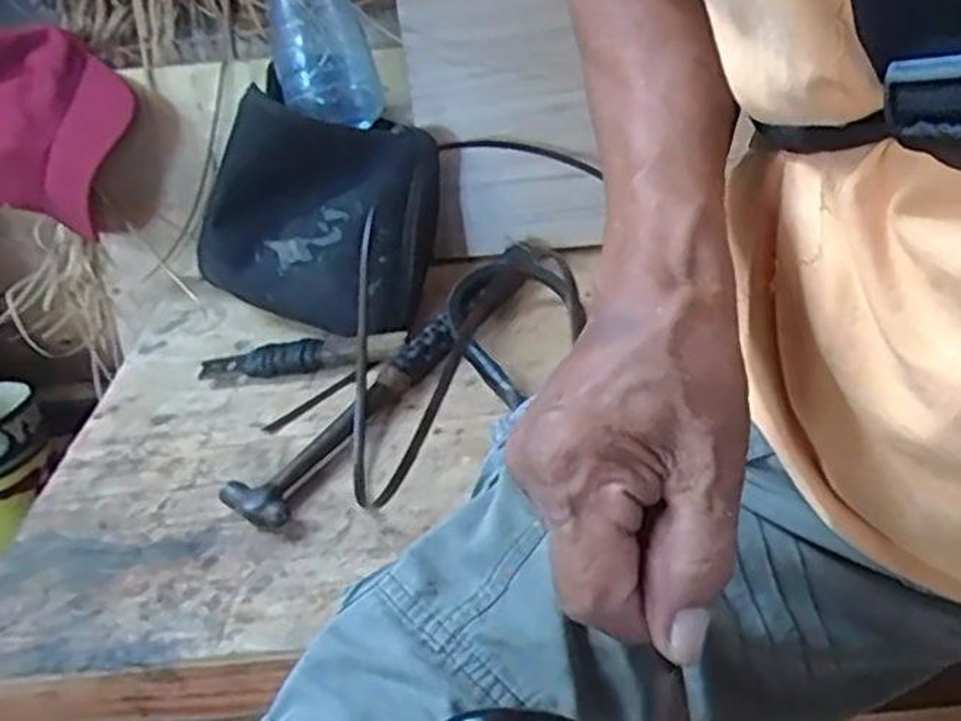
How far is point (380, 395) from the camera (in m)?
0.595
